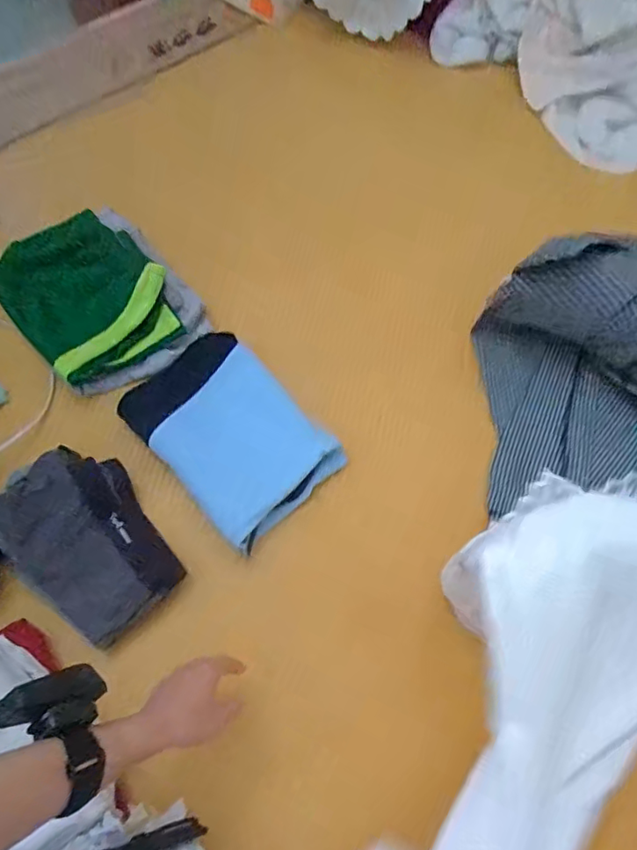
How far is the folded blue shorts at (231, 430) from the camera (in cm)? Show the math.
Endpoints: (169, 366), (299, 508)
Real span ~ 24.8 cm
Span in pixels = sqrt((299 - 169)**2 + (508 - 366)**2) = 193 px
Focal length ~ 560 px
Distance from the camera = focal length * real span / span in pixels = 560 * 24.8 / 193 = 72.0 cm
